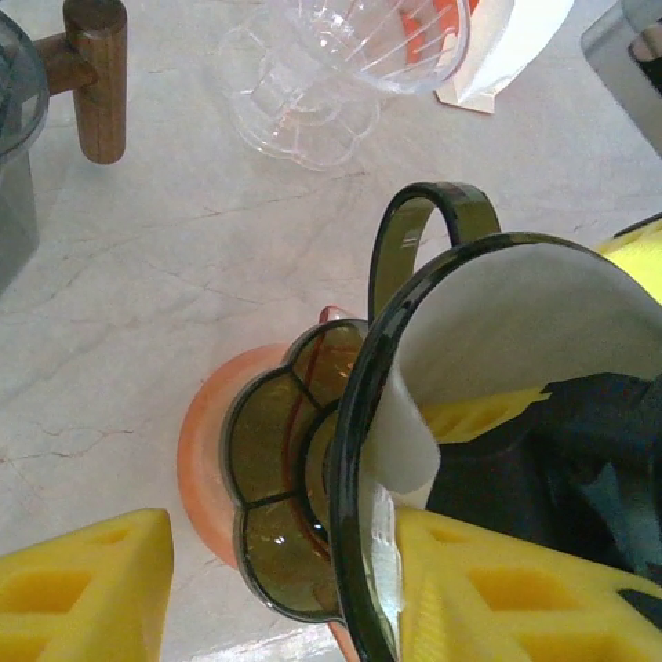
Is the white coffee filter at column 516, row 319 on the right-hand or left-hand side of the wooden handle at column 95, row 69 in this picture?
right
Could the fingertips reach the smoky dark dripper at column 357, row 415 only by traveling more than 1 centimeter in a straight line?
yes
Does the white coffee filter at column 516, row 319 lie farther from the camera than the wooden handle at column 95, row 69, or closer to it?
closer
